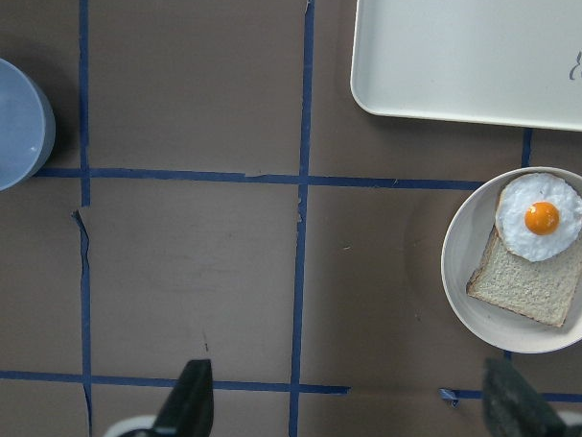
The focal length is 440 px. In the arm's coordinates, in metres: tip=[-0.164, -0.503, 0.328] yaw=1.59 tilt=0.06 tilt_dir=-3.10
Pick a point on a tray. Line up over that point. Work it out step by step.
Tray: pixel (516, 51)
Where the gripper would land: (323, 247)
Gap right in the picture ~ 0.208 m
Gap up in the picture ~ 0.205 m
Picture right, in the arm's axes = (cos(yaw), sin(yaw)) = (cos(1.59), sin(1.59)) = (-0.019, 1.000)
Picture up, in the arm's axes = (-sin(yaw), cos(yaw)) = (-1.000, -0.019)
Move = gap right * picture right + gap up * picture up = 0.208 * (-0.019, 1.000) + 0.205 * (-1.000, -0.019) = (-0.209, 0.204) m
Target = tip + move = (-0.164, -0.503) + (-0.209, 0.204) = (-0.373, -0.299) m
Length of the move = sqrt((-0.209)**2 + 0.204**2) = 0.292 m
Lined up already (within 0.02 m)? 0.292 >= 0.02, so no
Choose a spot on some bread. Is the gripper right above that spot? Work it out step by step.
Bread: pixel (535, 290)
Where the gripper would land: (323, 247)
Gap right in the picture ~ 0.225 m
Gap up in the picture ~ -0.049 m
Picture right, in the arm's axes = (cos(yaw), sin(yaw)) = (cos(1.59), sin(1.59)) = (-0.019, 1.000)
Picture up, in the arm's axes = (-sin(yaw), cos(yaw)) = (-1.000, -0.019)
Move = gap right * picture right + gap up * picture up = 0.225 * (-0.019, 1.000) + (-0.049) * (-1.000, -0.019) = (0.045, 0.226) m
Target = tip + move = (-0.164, -0.503) + (0.045, 0.226) = (-0.119, -0.277) m
Length of the move = sqrt(0.045**2 + 0.226**2) = 0.230 m
Lined up (within 0.02 m)? 0.230 >= 0.02, so no
